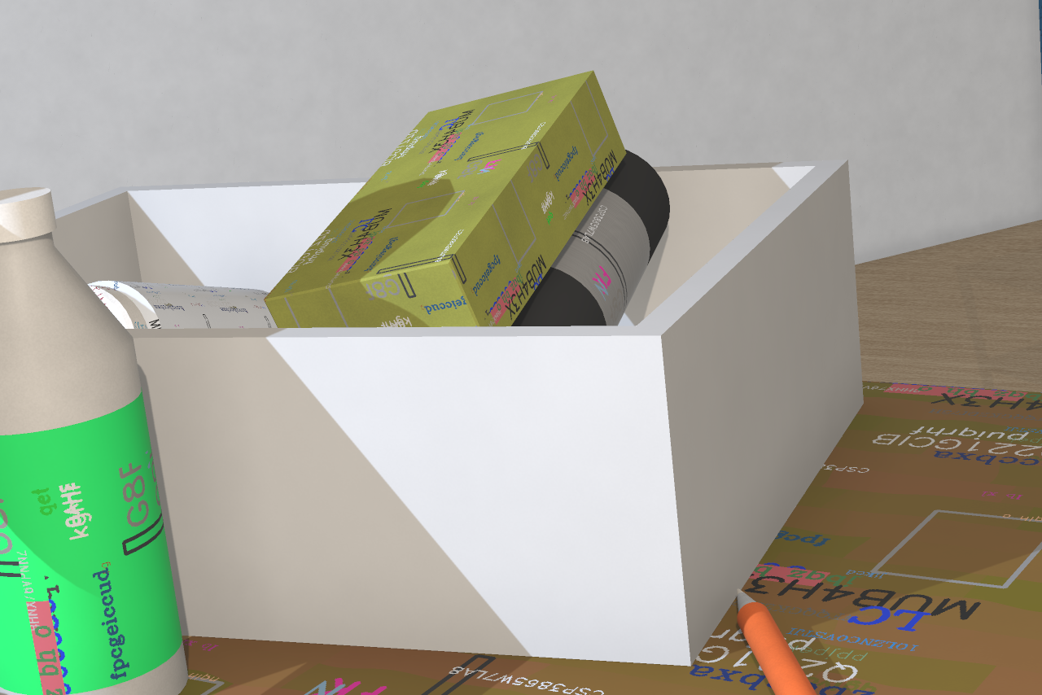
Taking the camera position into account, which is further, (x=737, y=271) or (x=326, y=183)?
(x=326, y=183)

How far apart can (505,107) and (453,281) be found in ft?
0.525

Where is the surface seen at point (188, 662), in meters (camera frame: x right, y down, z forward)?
(-0.125, 0.118, 0.740)

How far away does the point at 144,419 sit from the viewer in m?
0.696

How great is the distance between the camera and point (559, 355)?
0.673m

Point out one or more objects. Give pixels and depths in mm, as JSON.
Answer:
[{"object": "box", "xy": [460, 215], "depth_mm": 779}]

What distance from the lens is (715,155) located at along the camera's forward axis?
12.441 ft

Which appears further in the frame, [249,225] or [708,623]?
[249,225]

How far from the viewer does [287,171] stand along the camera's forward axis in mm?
3388

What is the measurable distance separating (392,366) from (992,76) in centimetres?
357.2

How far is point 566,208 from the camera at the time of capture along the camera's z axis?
83.2 cm

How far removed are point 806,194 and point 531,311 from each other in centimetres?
14.3

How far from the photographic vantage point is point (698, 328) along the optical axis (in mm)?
699

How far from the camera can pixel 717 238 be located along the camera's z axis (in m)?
0.946

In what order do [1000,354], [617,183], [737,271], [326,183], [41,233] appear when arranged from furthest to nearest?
1. [1000,354]
2. [326,183]
3. [617,183]
4. [737,271]
5. [41,233]

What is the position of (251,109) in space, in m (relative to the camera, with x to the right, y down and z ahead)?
(-0.455, -0.402, 3.338)

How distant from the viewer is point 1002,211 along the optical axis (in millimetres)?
4154

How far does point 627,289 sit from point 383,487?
191 mm
